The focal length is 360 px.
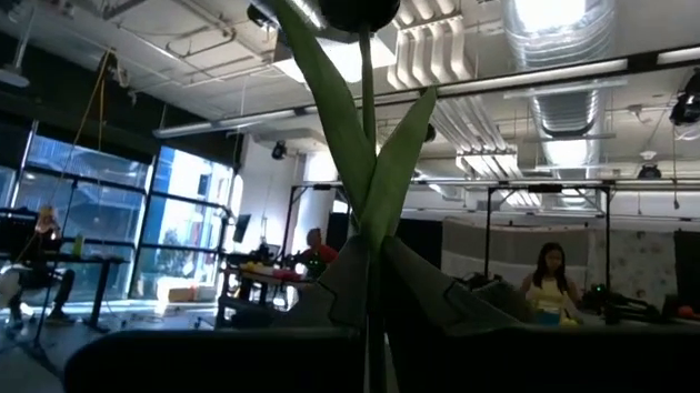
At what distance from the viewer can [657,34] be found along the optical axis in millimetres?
2384

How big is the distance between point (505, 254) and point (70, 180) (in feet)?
15.784

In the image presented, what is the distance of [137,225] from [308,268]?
2.524 metres

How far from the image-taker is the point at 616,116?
378.5 centimetres

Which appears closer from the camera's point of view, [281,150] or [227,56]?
[227,56]

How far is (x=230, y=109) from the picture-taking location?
15.565 feet

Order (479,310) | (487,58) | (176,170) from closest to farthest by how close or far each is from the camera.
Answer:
1. (479,310)
2. (487,58)
3. (176,170)

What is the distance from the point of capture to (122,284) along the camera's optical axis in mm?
4319

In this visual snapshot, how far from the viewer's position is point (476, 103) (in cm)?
334.2

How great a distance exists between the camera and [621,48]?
252.3 centimetres

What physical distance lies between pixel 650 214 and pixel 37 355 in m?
5.841

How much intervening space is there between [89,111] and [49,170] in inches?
31.41

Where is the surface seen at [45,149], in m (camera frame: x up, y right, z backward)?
(0.518, -3.354, -3.895)

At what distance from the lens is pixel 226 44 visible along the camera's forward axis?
136.49 inches

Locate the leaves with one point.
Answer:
[393,153]

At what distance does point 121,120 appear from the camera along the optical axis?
4.457m

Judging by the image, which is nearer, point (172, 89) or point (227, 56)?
point (227, 56)

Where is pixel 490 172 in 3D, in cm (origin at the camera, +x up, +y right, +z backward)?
(31.1, 182.9, -471.6)
